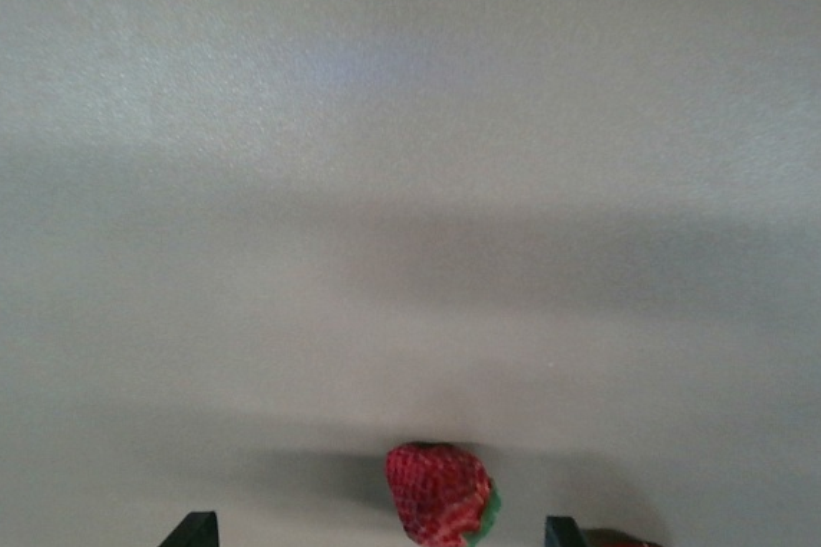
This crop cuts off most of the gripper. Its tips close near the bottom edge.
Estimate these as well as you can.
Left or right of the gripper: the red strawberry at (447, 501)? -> right
